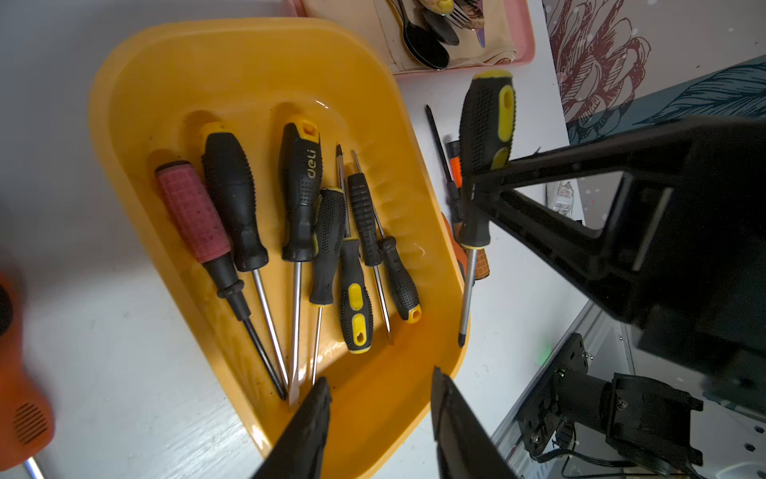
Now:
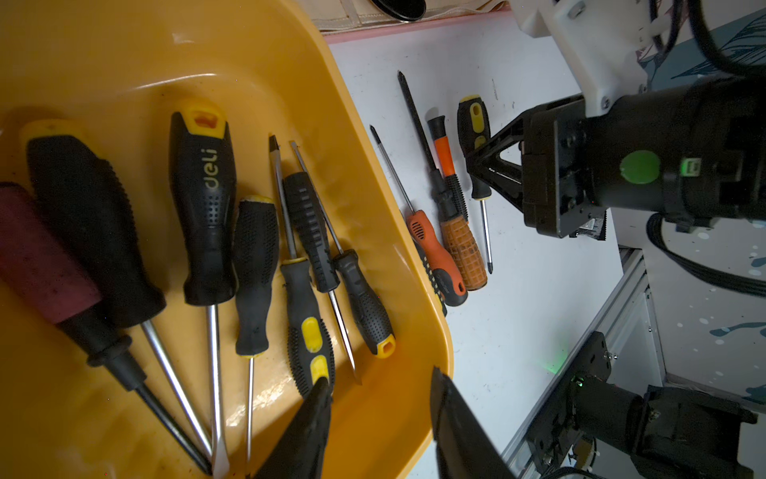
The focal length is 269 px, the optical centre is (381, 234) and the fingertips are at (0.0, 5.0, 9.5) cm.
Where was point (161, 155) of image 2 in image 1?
[275, 152]
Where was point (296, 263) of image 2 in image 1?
[349, 240]
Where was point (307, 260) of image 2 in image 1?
[358, 239]
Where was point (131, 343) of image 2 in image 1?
[244, 285]
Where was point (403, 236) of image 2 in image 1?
[439, 222]
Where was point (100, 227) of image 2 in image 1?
[242, 197]
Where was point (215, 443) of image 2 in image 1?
[291, 374]
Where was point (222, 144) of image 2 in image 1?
[317, 147]
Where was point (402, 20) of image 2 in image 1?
[432, 68]
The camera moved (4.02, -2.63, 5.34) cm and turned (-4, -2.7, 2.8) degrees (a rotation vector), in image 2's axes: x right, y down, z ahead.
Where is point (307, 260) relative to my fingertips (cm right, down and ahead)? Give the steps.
Same point in image 1: (358, 239)
Lens distortion: small
Without the rotation = (358, 239) rotated by (4, 2.7, -2.8) degrees = (371, 221)
Shift in x = 371 − 307 = 64 px
Pixels from centre = 371 − 381 = -10 px
Depth = (focal length × move right − pixels from centre × move ahead) ÷ shift = (269 × 4.02 − (-10) × 5.34) ÷ 64 = (1081.38 − (-53.4)) ÷ 64 = 1134.78 ÷ 64 = 17.7 cm
Right of the camera = (x − centre x) × depth ÷ focal length = (307 − 381) × 17.7 ÷ 269 = -4.9 cm
Down from the camera = (y − centre y) × depth ÷ focal length = (260 − 234) × 17.7 ÷ 269 = 1.7 cm
From the fingertips = (right, down, depth) − fingertips = (-4.9, 1.7, 17.7) − (0.0, 5.0, 9.5) = (-4.9, -3.3, 8.2) cm
Between the fingers? no
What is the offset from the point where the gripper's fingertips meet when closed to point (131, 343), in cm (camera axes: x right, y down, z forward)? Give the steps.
Same point in image 1: (244, 285)
Lens distortion: small
Without the rotation = (244, 285) rotated by (4, 2.7, -2.8) degrees = (263, 271)
Shift in x = 263 − 131 = 132 px
Pixels from centre = 263 − 381 = -118 px
Depth = (focal length × move right − pixels from centre × move ahead) ÷ shift = (269 × 4.02 − (-118) × 5.34) ÷ 132 = (1081.38 − (-630.12)) ÷ 132 = 1711.5 ÷ 132 = 13.0 cm
Right of the camera ≈ -12.1 cm
Down from the camera ≈ 4.9 cm
From the fingertips = (right, down, depth) − fingertips = (-12.1, 4.9, 13.0) − (0.0, 5.0, 9.5) = (-12.1, -0.1, 3.5) cm
Between the fingers? no
